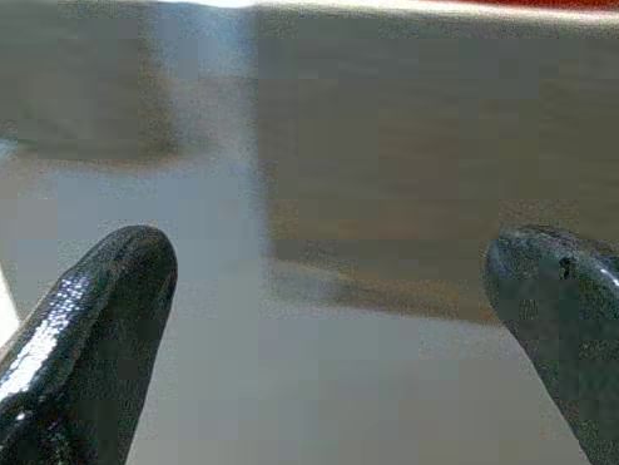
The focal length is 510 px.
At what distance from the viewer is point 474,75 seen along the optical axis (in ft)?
0.745

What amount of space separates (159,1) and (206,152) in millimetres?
81

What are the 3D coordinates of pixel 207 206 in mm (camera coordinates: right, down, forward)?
(-62, -16, 304)

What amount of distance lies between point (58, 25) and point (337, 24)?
0.142m

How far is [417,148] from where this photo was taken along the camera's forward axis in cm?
25.1

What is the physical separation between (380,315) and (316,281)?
4.7 cm

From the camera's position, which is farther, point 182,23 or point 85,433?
point 182,23

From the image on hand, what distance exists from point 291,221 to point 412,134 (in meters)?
0.088

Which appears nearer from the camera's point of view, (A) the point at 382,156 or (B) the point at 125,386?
(B) the point at 125,386

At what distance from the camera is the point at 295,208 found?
289 millimetres

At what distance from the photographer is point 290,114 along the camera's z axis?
0.256 metres

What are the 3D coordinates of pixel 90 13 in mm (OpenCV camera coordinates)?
(-108, -108, 242)

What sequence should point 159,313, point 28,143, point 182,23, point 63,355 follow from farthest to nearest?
point 28,143 → point 182,23 → point 159,313 → point 63,355

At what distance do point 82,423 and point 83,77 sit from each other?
24.2 cm

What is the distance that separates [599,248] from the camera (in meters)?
0.081

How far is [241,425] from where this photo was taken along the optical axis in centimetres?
43.0

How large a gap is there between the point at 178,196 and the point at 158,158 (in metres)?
0.027

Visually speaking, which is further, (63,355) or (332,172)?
(332,172)

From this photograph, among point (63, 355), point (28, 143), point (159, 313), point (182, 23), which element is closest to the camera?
point (63, 355)

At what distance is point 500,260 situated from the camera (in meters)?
0.101

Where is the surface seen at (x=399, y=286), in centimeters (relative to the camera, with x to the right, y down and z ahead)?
(5.4, 3.2, 30.8)

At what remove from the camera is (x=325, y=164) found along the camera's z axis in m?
0.268

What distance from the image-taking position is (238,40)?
24.0 centimetres
